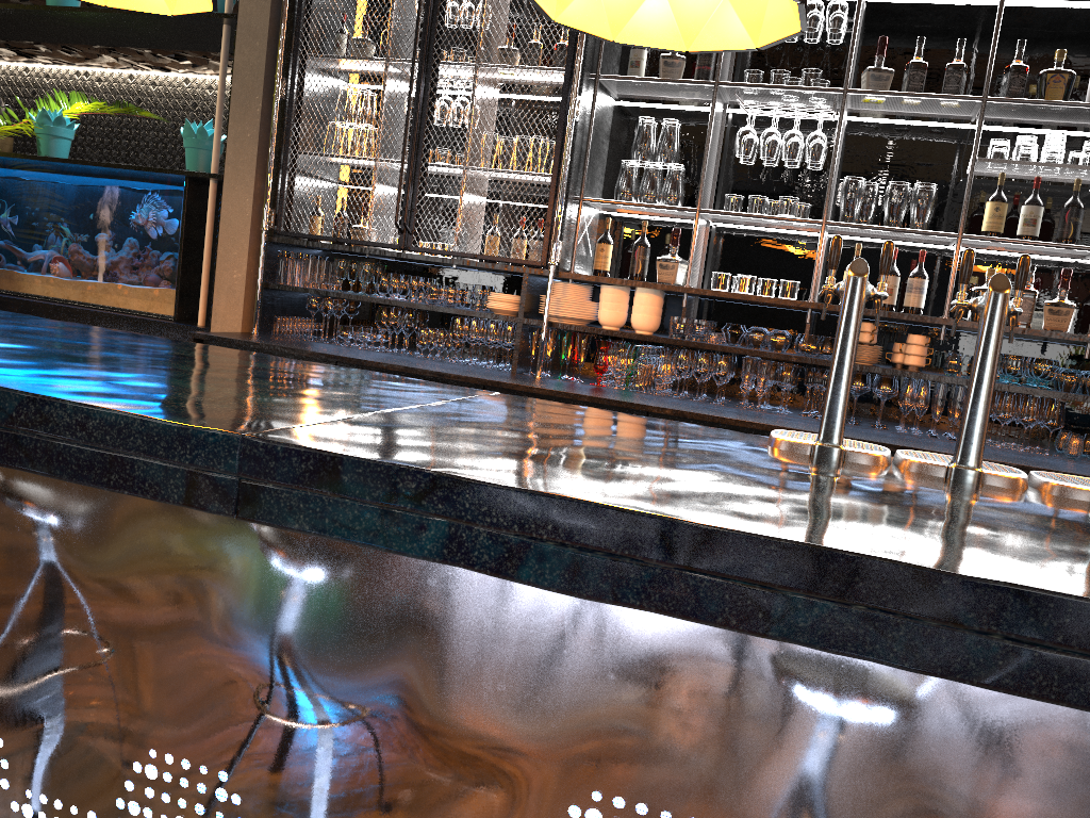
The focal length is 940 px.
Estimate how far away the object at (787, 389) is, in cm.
426.4
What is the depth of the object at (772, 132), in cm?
429.2
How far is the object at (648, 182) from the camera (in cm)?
455.9
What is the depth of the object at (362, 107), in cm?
499.7
